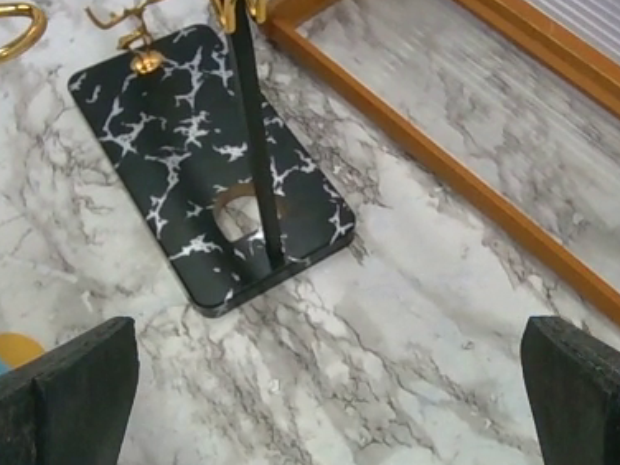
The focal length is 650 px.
[INFO] depth to the point at (239,211): 53.1 cm.
[INFO] farther target (the point at (503,195), the point at (63,427)): The point at (503,195).
[INFO] the point at (159,314) z distance from camera: 49.1 cm.
[INFO] the point at (564,201) z-depth: 53.4 cm.
